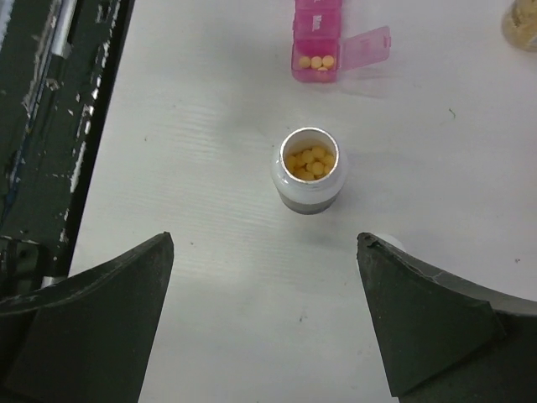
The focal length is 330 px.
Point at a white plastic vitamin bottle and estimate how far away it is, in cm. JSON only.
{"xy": [304, 196], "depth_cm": 20.1}
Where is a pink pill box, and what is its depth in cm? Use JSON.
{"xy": [317, 39], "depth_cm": 27.1}
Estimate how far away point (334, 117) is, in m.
0.28
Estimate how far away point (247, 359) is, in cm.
25.6
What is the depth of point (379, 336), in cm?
12.2
